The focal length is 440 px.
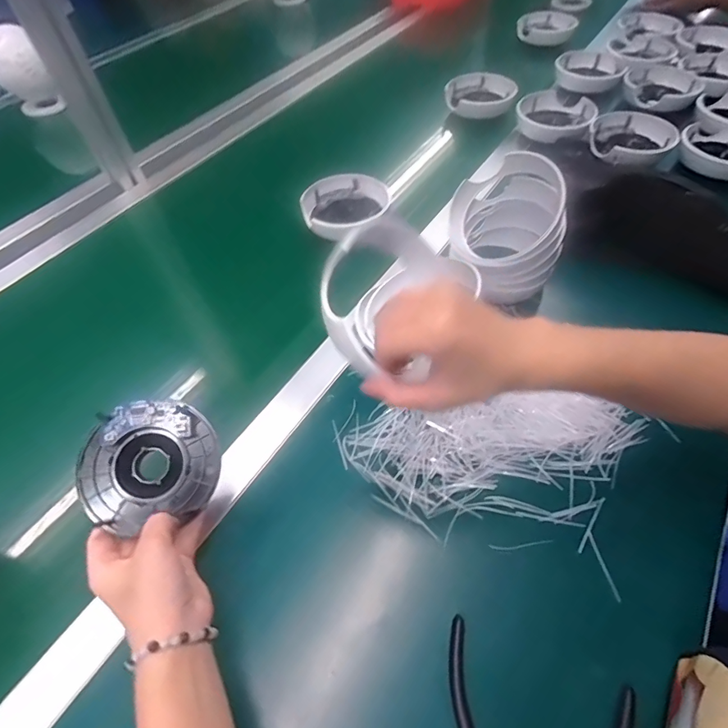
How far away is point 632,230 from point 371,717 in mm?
551

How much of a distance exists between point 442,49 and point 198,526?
1601 mm

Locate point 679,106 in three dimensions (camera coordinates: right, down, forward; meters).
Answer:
(0.501, -0.408, 0.693)

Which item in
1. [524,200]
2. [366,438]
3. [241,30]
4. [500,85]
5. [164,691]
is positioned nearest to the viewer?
[164,691]

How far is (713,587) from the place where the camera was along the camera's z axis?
0.33 m

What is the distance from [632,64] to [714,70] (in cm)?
12.9

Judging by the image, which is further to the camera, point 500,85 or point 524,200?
point 500,85

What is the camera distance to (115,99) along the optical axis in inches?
68.59

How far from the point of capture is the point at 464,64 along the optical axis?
4.656ft

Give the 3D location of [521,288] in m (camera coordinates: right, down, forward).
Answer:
(0.174, -0.084, 0.484)

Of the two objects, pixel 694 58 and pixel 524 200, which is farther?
pixel 694 58

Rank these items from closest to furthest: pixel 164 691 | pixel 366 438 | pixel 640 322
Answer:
1. pixel 164 691
2. pixel 366 438
3. pixel 640 322

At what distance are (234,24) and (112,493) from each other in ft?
5.76

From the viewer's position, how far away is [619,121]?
67.2cm

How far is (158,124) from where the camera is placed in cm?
184.1

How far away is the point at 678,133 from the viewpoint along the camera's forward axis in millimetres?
625

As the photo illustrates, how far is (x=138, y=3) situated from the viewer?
1.72 metres

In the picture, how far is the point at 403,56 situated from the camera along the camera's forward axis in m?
1.47

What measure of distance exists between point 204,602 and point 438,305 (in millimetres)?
248

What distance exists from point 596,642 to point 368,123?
5.956ft

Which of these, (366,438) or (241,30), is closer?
(366,438)

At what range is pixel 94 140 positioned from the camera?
2.089 ft

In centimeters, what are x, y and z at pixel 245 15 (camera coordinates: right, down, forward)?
(-40.3, -118.8, 149.1)
